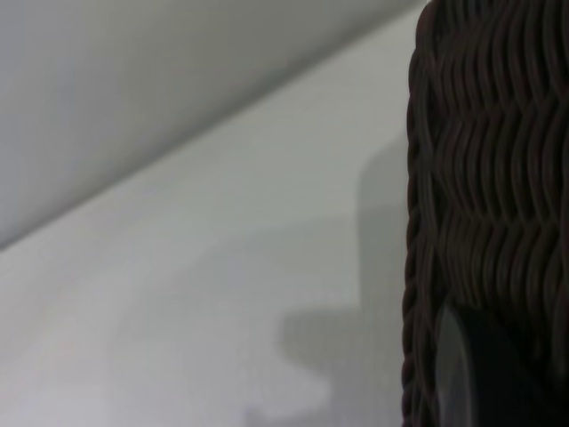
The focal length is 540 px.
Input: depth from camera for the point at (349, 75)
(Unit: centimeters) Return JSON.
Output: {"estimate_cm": 35}
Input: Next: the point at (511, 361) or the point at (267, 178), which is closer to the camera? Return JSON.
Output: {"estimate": "point at (511, 361)"}
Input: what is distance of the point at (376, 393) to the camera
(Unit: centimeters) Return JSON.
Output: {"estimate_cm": 29}
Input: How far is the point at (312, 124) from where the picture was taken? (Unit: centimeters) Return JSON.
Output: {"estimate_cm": 34}
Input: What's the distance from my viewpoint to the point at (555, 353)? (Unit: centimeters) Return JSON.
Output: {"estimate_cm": 10}
